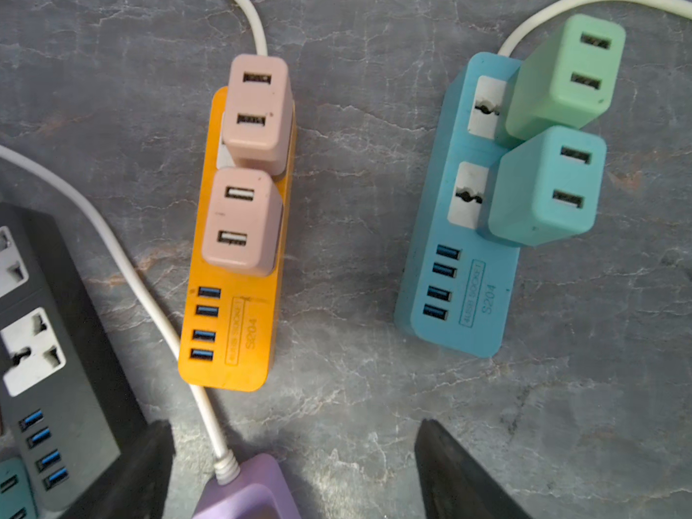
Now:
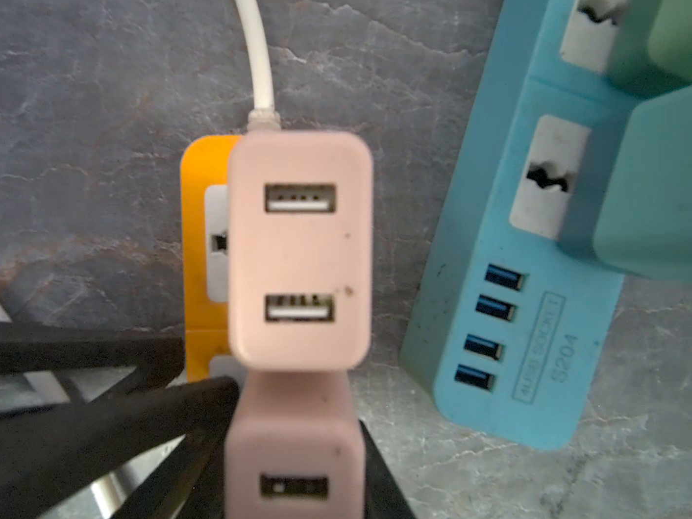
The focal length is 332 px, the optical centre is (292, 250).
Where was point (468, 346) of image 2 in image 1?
[430, 293]
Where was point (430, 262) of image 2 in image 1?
[409, 253]
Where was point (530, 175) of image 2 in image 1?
[457, 194]
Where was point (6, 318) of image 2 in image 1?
[145, 291]
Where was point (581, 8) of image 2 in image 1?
[477, 106]
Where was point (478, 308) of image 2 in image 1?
[434, 270]
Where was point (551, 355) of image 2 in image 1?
[480, 297]
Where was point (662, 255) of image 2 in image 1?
[512, 224]
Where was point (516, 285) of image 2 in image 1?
[456, 257]
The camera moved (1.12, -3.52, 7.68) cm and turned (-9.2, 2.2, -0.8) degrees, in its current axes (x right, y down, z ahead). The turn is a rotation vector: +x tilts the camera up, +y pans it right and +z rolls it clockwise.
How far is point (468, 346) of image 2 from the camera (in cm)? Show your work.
Match in image 1: (430, 293)
Lens distortion: small
Corrected for the turn = (430, 293) rotated by (9.2, -2.2, 0.8) degrees = (414, 241)
Disparity in y = 241 - 346 = -105 px
Pixels from centre = 241 - 250 = -9 px
Depth = (focal length * move down - pixels from centre * move ahead) / disparity = (332 * (-3.52) - (-9) * 7.68) / (-105) = (-1168.64 - (-69.12)) / (-105) = -1099.52 / (-105) = 10.5 cm
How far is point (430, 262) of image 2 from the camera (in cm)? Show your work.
Match in image 1: (409, 253)
Lens distortion: small
Corrected for the turn = (409, 253) rotated by (9.2, -2.2, 0.8) degrees = (396, 201)
Disparity in y = 201 - 262 = -61 px
Pixels from centre = 201 - 250 = -49 px
Depth = (focal length * move down - pixels from centre * move ahead) / disparity = (332 * (-3.52) - (-49) * 7.68) / (-61) = (-1168.64 - (-376.32)) / (-61) = -792.32 / (-61) = 13.0 cm
